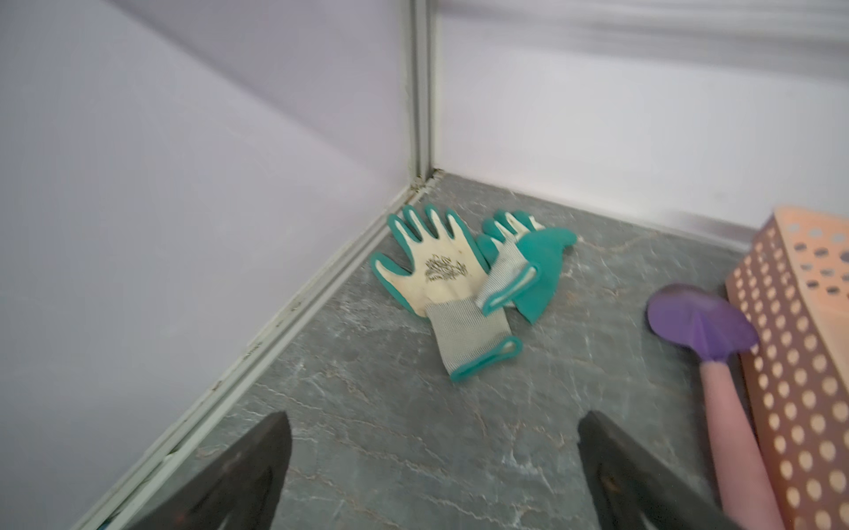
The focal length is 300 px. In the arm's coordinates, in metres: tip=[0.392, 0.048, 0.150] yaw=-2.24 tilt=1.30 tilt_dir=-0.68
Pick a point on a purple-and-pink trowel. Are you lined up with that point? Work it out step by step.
Purple-and-pink trowel: pixel (717, 362)
Where the gripper would land if it went straight down: (425, 520)
Gap right in the image ~ 0.224 m
Gap up in the image ~ 0.083 m
Image right, in the arm's axes = (cos(yaw), sin(yaw)) = (cos(-2.24), sin(-2.24)) = (-0.620, -0.784)
Image up, in the arm's axes = (-sin(yaw), cos(yaw)) = (0.784, -0.620)
Move = gap right * image right + gap up * image up = 0.224 * (-0.620, -0.784) + 0.083 * (0.784, -0.620) = (-0.074, -0.227) m
New position = tip + move = (0.392, 0.048) + (-0.074, -0.227) = (0.318, -0.179) m
Distance to move = sqrt((-0.074)**2 + (-0.227)**2) = 0.239 m
Lined up (within 0.02 m)? 0.239 >= 0.02, so no
